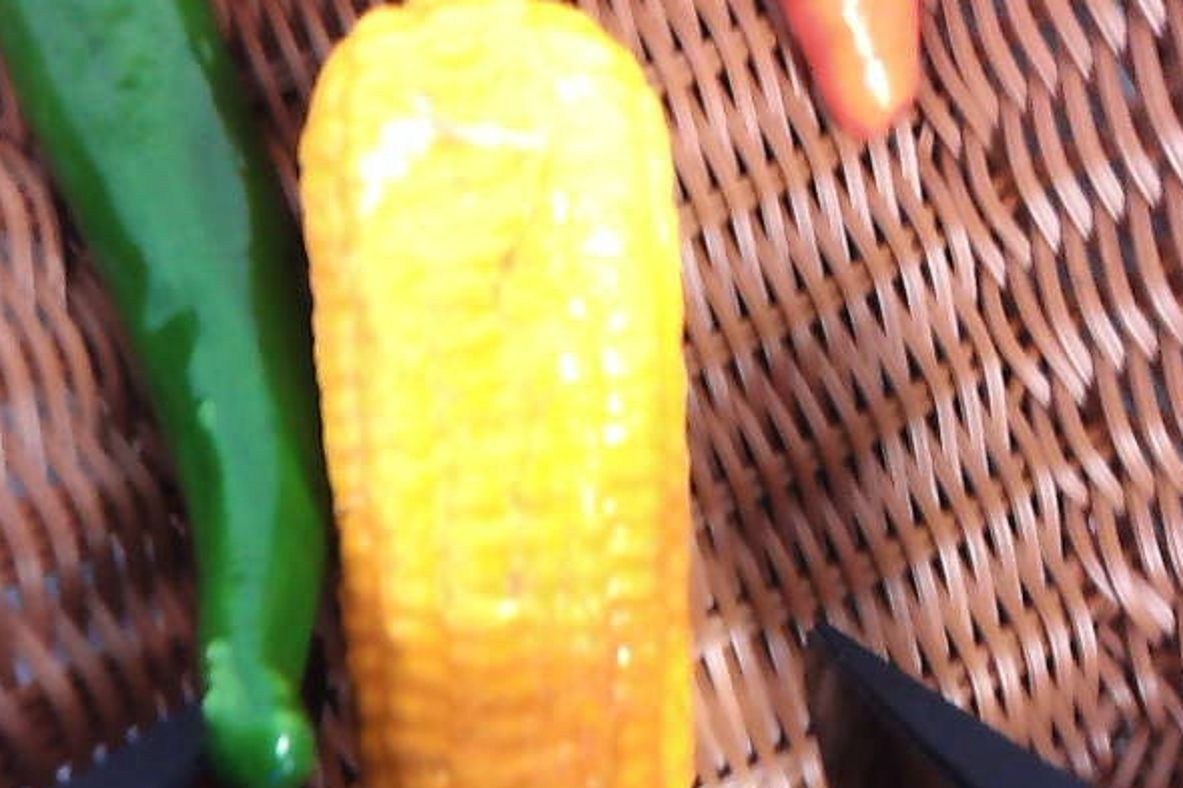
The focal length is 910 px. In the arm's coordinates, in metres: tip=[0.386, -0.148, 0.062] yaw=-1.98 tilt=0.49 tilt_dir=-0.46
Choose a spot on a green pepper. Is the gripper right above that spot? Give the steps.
Green pepper: pixel (171, 335)
Where the gripper would land: (575, 652)
Error right in the image: about -0.051 m
Error up in the image: about 0.041 m
Image right, in the arm's axes = (cos(yaw), sin(yaw)) = (cos(-1.98), sin(-1.98)) = (-0.398, -0.917)
Image up, in the arm's axes = (-sin(yaw), cos(yaw)) = (0.917, -0.398)
Move = error right * image right + error up * image up = -0.051 * (-0.398, -0.917) + 0.041 * (0.917, -0.398) = (0.058, 0.030) m
New position = tip + move = (0.386, -0.148) + (0.058, 0.030) = (0.444, -0.118) m
Distance to move = sqrt(0.058^2 + 0.030^2) = 0.065 m
Lined up (within 0.02 m)? 0.065 >= 0.02, so no
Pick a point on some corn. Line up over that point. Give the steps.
Corn: pixel (502, 454)
Where the gripper would land: (575, 652)
Error right in the image: about -0.009 m
Error up in the image: about 0.025 m
Image right, in the arm's axes = (cos(yaw), sin(yaw)) = (cos(-1.98), sin(-1.98)) = (-0.398, -0.917)
Image up, in the arm's axes = (-sin(yaw), cos(yaw)) = (0.917, -0.398)
Move = error right * image right + error up * image up = -0.009 * (-0.398, -0.917) + 0.025 * (0.917, -0.398) = (0.027, -0.002) m
New position = tip + move = (0.386, -0.148) + (0.027, -0.002) = (0.413, -0.150) m
Distance to move = sqrt(0.027^2 + (-0.002)^2) = 0.027 m
Already lined up (within 0.02 m)? 0.027 >= 0.02, so no
